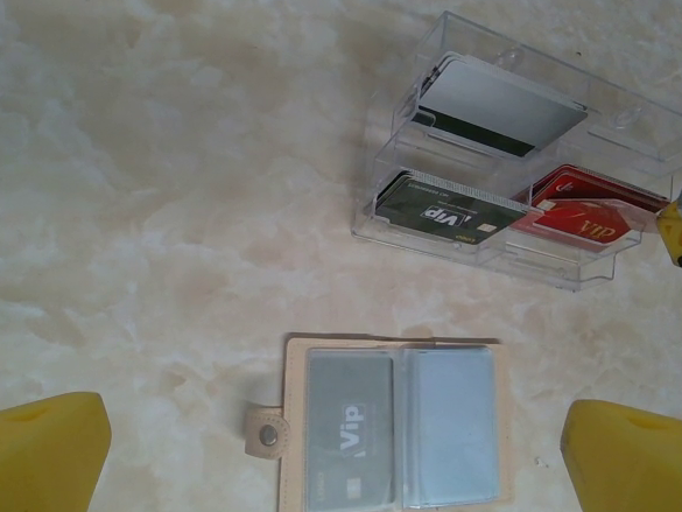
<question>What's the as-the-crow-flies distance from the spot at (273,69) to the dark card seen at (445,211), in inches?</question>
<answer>The distance separating the spot at (273,69) and the dark card seen at (445,211) is roughly 5.9 inches.</answer>
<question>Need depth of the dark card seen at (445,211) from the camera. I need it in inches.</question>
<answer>The photo places the dark card seen at (445,211) at a depth of 11.5 inches.</answer>
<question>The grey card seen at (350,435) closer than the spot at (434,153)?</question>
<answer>Yes</answer>
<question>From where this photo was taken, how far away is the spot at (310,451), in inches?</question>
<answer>The range from the camera to the spot at (310,451) is 10.4 inches.</answer>
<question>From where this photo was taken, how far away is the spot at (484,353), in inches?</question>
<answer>The range from the camera to the spot at (484,353) is 12.3 inches.</answer>
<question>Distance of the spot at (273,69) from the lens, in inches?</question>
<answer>The distance from the camera to the spot at (273,69) is 12.0 inches.</answer>
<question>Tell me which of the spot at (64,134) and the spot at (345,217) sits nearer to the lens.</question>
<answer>In the depth comparison of the spot at (64,134) and the spot at (345,217), the closer one is the spot at (64,134).</answer>
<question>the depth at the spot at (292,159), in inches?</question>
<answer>Looking through the camera, the spot at (292,159) is about 11.8 inches away.</answer>
